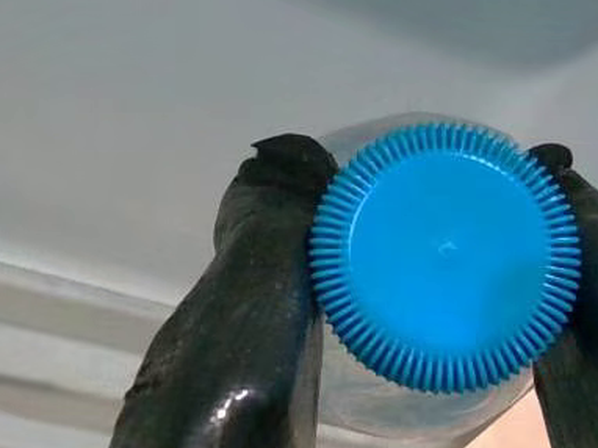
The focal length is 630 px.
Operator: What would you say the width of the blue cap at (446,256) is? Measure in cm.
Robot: 3.1 cm.
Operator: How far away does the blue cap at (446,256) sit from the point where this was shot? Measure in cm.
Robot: 7.2 cm.
